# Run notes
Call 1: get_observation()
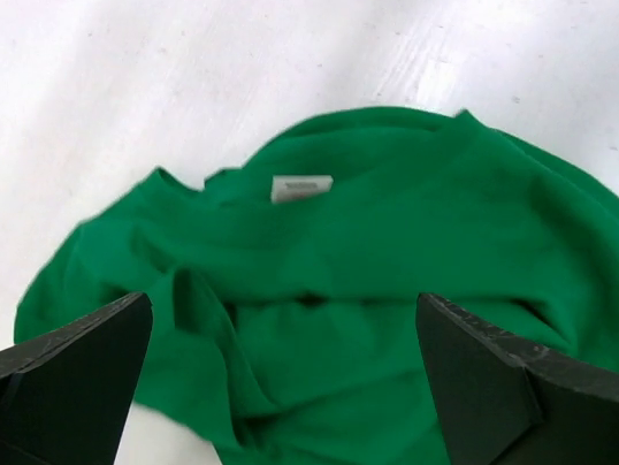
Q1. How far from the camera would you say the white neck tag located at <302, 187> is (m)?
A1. 0.268 m

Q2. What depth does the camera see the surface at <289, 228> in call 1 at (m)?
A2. 0.260 m

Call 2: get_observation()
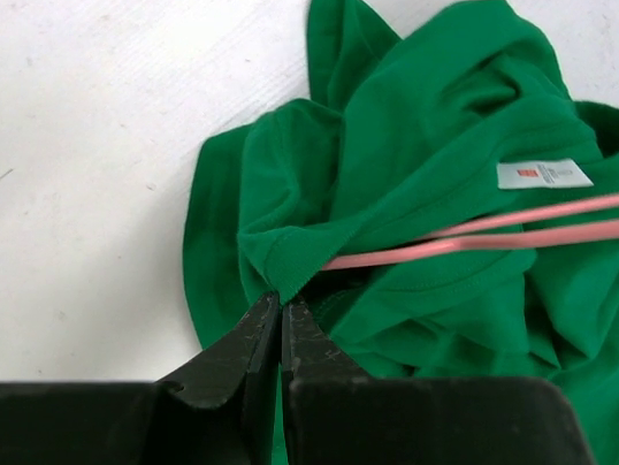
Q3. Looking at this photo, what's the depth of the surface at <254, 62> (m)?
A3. 0.278 m

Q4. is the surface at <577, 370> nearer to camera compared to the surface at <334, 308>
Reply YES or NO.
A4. NO

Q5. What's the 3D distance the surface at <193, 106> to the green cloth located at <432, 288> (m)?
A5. 0.178 m

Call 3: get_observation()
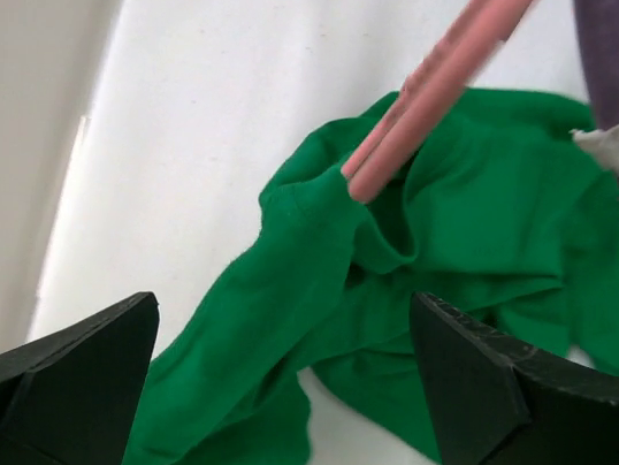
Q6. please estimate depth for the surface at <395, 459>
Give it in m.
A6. 0.338 m

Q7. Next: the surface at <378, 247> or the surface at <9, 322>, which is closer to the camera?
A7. the surface at <378, 247>

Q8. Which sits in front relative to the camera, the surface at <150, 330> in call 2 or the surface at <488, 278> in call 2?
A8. the surface at <488, 278> in call 2

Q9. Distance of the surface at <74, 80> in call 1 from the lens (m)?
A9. 0.349 m

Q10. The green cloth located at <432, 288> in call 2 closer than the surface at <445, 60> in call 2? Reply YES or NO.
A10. YES

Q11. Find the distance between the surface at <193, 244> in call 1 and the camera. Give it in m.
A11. 0.267 m

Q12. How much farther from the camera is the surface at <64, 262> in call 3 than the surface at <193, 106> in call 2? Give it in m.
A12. 0.257 m

